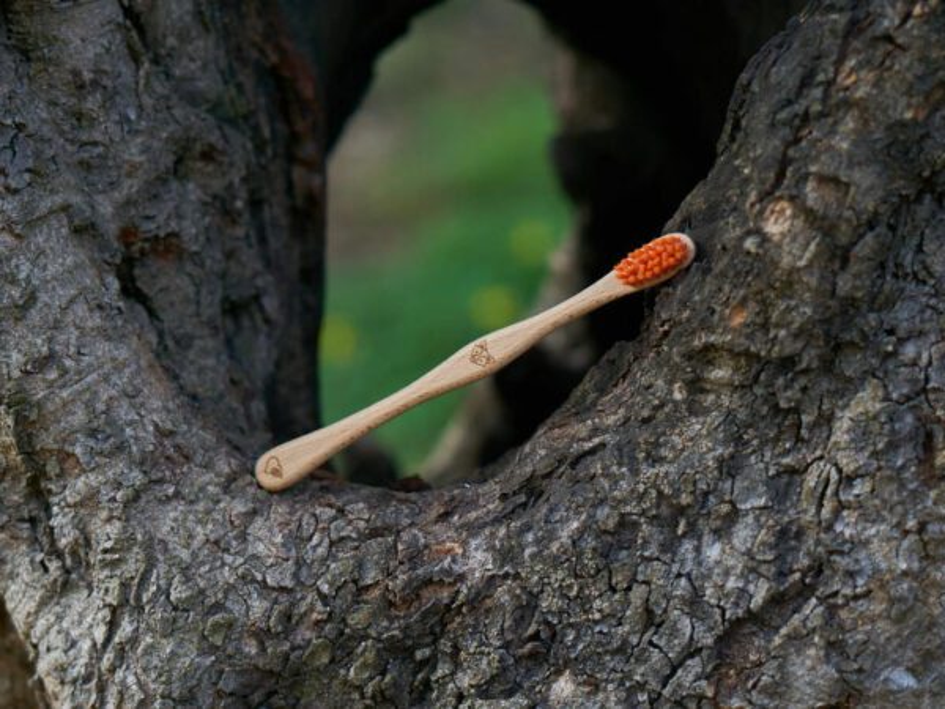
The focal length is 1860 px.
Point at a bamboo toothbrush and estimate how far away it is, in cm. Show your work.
Position in the image: (476, 360)
Edges: (259, 479), (690, 243)
Span in the image = √((690 - 259)² + (479 - 243)²) = 491 px
Physical span ≈ 16.2 cm
Distance from the camera = focal length × physical span / span in the image = 1860 × 16.2 / 491 = 61.4 cm
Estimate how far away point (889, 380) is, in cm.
55.1
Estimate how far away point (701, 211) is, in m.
0.585
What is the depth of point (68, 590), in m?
0.605
